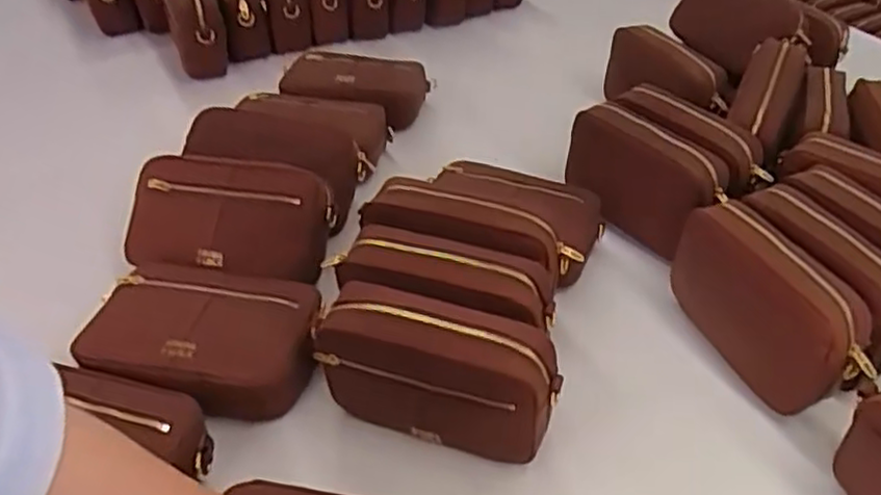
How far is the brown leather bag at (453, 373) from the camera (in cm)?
59.4
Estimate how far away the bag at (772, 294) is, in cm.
66.9
